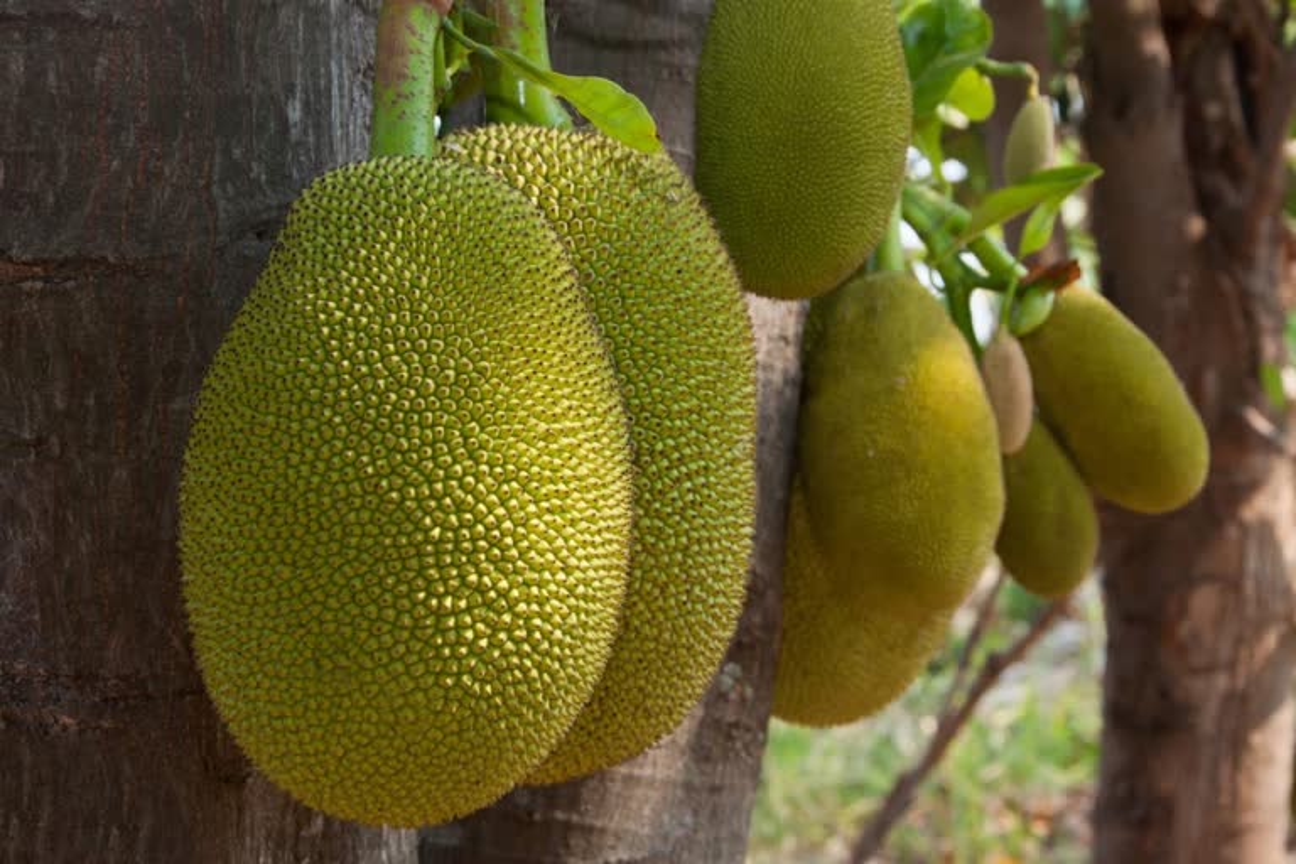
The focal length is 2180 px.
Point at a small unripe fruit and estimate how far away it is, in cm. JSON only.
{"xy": [1116, 405], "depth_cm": 172.8}
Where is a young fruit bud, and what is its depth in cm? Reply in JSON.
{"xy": [1008, 390], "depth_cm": 164.2}
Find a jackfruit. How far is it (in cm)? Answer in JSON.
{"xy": [409, 498], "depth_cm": 111.8}
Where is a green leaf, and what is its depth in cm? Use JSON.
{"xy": [581, 95], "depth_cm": 126.7}
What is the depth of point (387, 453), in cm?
112.2
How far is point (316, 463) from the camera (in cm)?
112.1
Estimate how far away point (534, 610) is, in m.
1.130
